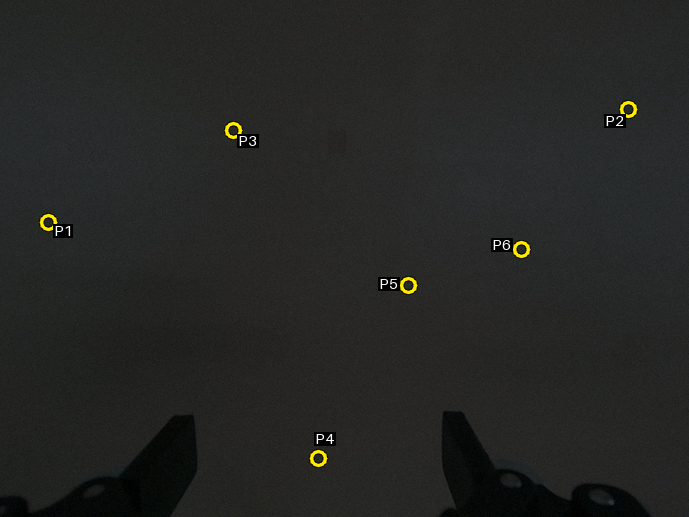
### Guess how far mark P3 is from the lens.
20.6 inches

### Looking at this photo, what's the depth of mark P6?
22.3 inches

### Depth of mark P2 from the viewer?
21.7 inches

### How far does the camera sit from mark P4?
23.2 inches

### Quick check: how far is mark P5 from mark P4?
10.9 inches

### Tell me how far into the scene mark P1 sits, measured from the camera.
20.6 inches

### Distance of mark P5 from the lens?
22.2 inches

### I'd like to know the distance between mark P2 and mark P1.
30.3 inches

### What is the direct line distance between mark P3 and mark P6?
16.2 inches

